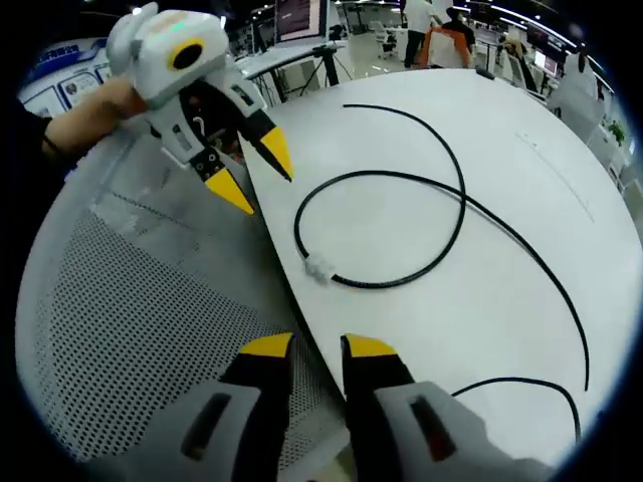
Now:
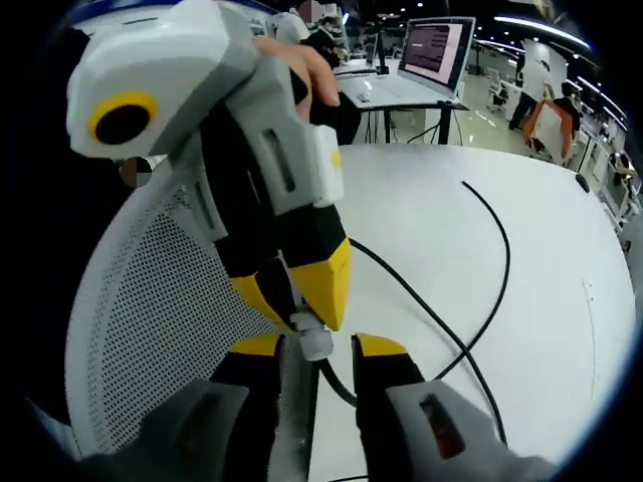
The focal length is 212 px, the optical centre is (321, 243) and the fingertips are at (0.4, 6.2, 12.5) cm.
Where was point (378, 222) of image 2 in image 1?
[302, 160]
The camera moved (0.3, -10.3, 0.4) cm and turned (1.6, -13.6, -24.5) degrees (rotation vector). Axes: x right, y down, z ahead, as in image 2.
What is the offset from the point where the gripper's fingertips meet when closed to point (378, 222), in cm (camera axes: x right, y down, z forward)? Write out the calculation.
Match in image 1: (302, 160)
Lens distortion: too large to triangulate
Depth by eye ≈ 34.4 cm
Right of the camera ≈ 9.4 cm
Down from the camera ≈ -3.5 cm
From the fingertips = (right, down, depth) - fingertips = (9.4, -3.5, 34.4) - (0.4, 6.2, 12.5) = (9.0, -9.7, 21.9) cm
Would closing now pinch that exact spot? no
